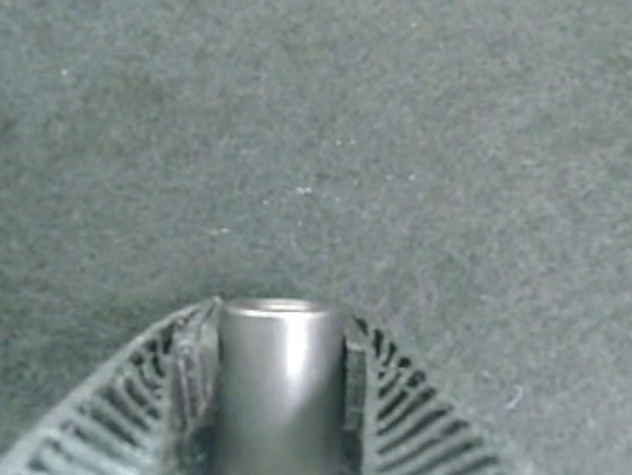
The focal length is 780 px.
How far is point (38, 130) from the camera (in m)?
0.141
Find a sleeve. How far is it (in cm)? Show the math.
Position in the image: (279, 442)
Edge pixels: (217, 432), (338, 436)
Size in the image = sqrt((338 - 217)^2 + (436 - 432)^2) = 121 px
Actual size: about 1.7 cm
Distance from the camera = focal length * actual size / size in the image = 780 * 1.7 / 121 = 11.0 cm
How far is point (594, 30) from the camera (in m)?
0.134
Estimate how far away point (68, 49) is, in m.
0.144
